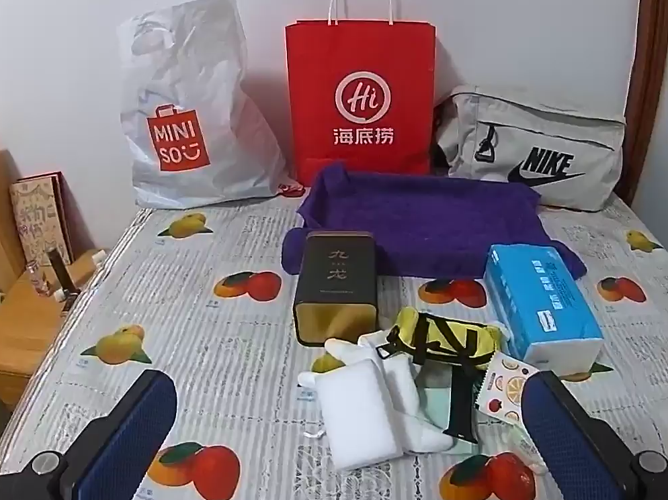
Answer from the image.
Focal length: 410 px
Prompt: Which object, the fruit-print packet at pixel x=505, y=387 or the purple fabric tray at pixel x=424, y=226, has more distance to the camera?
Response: purple fabric tray

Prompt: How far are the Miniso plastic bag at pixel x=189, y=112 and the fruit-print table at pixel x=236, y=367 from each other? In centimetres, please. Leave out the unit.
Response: 35.0

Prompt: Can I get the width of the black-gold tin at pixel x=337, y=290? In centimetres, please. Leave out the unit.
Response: 7.9

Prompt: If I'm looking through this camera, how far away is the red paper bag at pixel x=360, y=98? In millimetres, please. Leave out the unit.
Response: 607

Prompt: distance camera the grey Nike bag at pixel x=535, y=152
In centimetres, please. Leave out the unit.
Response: 61.3

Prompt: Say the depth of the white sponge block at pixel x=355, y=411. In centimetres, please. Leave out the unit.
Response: 29.9

